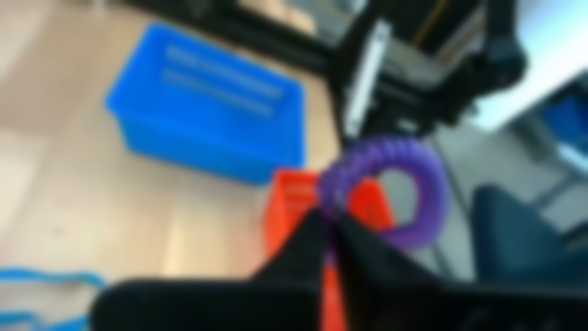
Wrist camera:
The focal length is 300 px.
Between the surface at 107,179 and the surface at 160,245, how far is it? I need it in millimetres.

67 millimetres

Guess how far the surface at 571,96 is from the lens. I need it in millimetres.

2727 millimetres

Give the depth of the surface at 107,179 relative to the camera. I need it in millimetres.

230 millimetres

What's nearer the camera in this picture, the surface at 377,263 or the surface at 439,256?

the surface at 377,263

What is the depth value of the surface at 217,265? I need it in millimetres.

233 millimetres

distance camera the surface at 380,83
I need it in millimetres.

493 millimetres

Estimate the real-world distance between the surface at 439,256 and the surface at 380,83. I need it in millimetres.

1314 millimetres

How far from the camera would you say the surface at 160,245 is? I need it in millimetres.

222 millimetres

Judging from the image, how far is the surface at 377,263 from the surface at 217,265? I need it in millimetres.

193 millimetres

